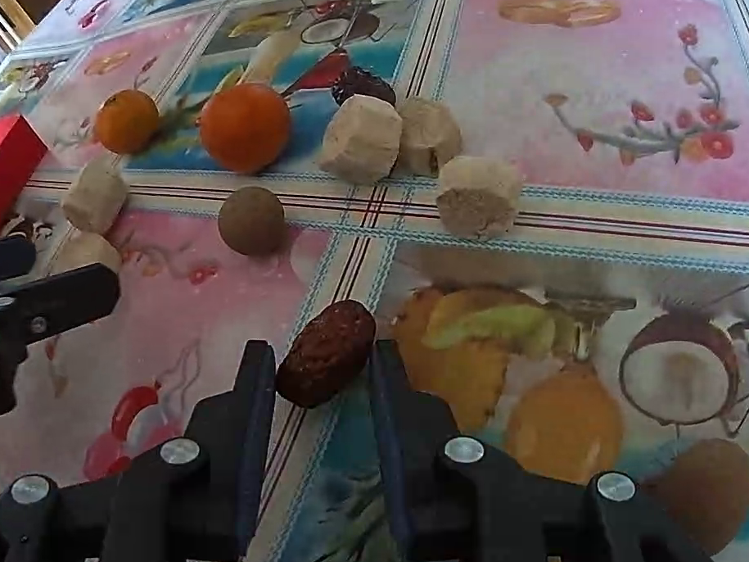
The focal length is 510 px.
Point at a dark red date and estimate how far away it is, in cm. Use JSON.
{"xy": [327, 354], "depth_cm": 11.4}
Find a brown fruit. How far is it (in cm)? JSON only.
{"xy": [692, 494], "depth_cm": 7.7}
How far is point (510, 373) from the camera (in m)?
0.114
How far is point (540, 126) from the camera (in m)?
0.153
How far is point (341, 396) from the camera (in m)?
0.126
